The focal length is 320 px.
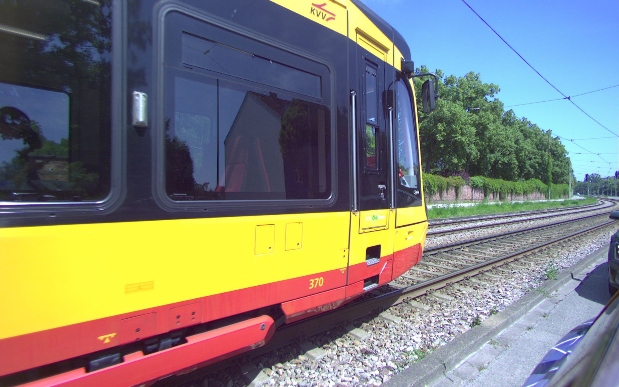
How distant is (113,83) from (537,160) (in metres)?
74.1

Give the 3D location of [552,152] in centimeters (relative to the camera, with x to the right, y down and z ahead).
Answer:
(5802, -843, 7513)

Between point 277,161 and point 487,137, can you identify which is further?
point 487,137

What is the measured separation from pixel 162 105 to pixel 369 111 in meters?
2.75

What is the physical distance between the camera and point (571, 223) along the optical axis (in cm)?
1644

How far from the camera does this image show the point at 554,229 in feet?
44.5

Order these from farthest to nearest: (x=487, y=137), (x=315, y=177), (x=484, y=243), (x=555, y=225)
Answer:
(x=487, y=137), (x=555, y=225), (x=484, y=243), (x=315, y=177)

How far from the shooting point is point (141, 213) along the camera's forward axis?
175cm

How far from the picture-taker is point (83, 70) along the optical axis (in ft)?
5.58

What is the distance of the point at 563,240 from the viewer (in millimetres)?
10104

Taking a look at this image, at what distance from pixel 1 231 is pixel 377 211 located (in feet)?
9.47

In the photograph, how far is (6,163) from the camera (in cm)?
158

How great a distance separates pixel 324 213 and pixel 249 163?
0.83 metres

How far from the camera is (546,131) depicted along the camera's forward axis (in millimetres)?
70097

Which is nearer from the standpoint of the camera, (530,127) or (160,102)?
(160,102)

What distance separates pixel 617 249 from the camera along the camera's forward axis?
439cm

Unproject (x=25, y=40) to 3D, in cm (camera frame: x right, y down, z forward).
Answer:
(-137, -70, 157)

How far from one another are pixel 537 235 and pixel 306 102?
1223 cm

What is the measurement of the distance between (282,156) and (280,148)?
8 cm

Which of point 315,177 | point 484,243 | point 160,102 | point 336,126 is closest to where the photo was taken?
point 315,177

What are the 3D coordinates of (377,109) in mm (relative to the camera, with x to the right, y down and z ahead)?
(792, -845, 3507)

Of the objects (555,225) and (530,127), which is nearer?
(555,225)

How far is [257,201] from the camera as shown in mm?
2343
